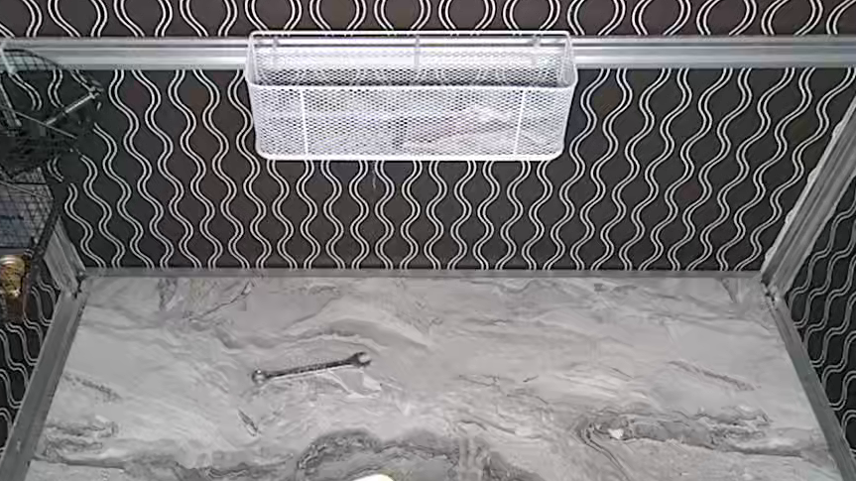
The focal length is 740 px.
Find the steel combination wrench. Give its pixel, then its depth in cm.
(354, 356), 111.8 cm
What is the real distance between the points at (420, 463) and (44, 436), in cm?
52.7
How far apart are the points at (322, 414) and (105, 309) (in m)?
0.407
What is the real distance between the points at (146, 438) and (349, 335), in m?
0.333
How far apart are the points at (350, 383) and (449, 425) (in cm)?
16.0
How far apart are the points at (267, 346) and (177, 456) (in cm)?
22.4
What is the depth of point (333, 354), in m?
1.125
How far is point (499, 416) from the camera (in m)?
1.058
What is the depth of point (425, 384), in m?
1.105
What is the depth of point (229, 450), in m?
1.026
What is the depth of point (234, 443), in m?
1.031
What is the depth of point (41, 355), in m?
1.186
